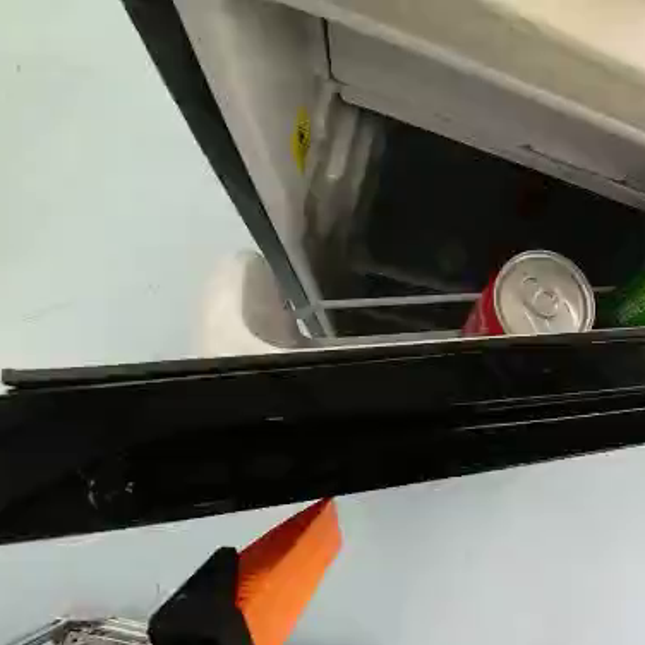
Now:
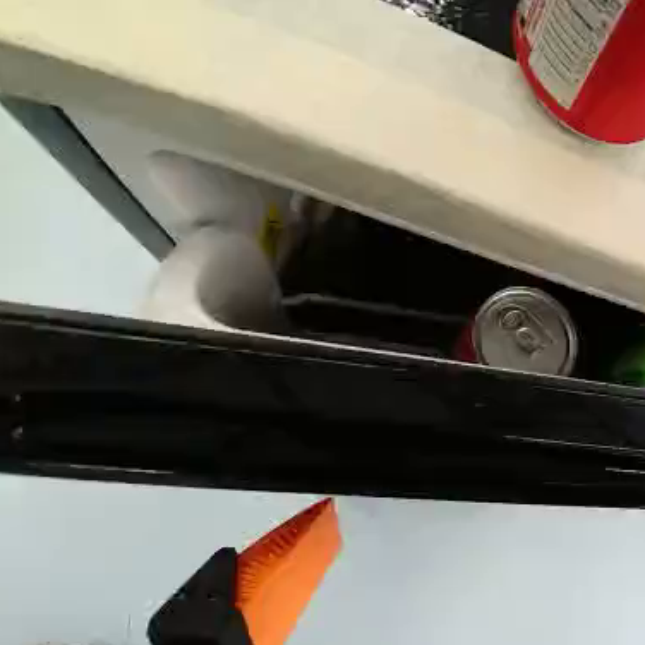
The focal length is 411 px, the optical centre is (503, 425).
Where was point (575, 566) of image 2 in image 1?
[588, 523]
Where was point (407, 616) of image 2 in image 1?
[427, 575]
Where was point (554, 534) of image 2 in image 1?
[567, 492]
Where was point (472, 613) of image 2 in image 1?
[490, 570]
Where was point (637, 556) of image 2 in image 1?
out of view
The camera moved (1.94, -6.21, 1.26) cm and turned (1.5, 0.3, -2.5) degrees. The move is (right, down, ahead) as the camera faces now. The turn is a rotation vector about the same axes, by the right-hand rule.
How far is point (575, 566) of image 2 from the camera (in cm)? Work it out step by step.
Same point in image 1: (588, 523)
Lens distortion: small
Without the rotation = (588, 523) rotated by (-1.5, -0.3, 2.5) degrees = (582, 538)
Parallax in y = 538 - 566 = -28 px
Pixels from centre = 538 - 425 = 113 px
Depth = (focal length × move down - pixels from centre × move ahead) / parallax = (411 × (-6.21) - 113 × 1.26) / (-28) = (-2552.31 - 142.38) / (-28) = -2694.69 / (-28) = 96.2 cm
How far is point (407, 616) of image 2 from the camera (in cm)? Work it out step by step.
Same point in image 1: (427, 575)
Lens distortion: small
Without the rotation = (427, 575) rotated by (-1.5, -0.3, 2.5) degrees = (417, 584)
Parallax in y = 584 - 616 = -32 px
Pixels from centre = 584 - 425 = 159 px
Depth = (focal length × move down - pixels from centre × move ahead) / parallax = (411 × (-6.21) - 159 × 1.26) / (-32) = (-2552.31 - 200.34) / (-32) = -2752.65 / (-32) = 86.0 cm
